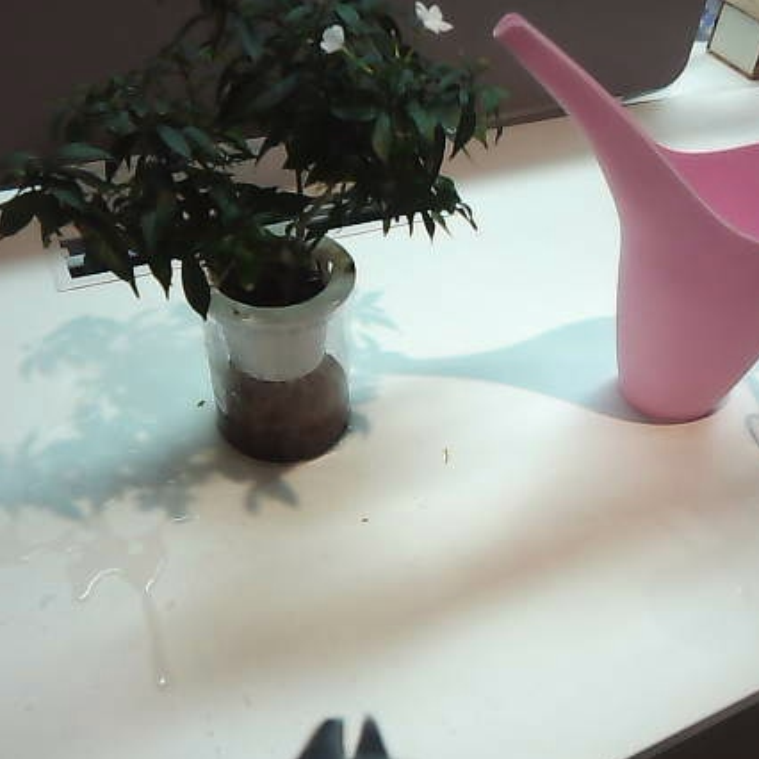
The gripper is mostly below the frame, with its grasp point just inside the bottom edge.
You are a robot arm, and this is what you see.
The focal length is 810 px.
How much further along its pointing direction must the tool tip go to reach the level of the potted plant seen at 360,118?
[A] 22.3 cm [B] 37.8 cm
[B] 37.8 cm

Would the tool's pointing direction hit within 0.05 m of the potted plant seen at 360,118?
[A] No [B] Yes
[B] Yes

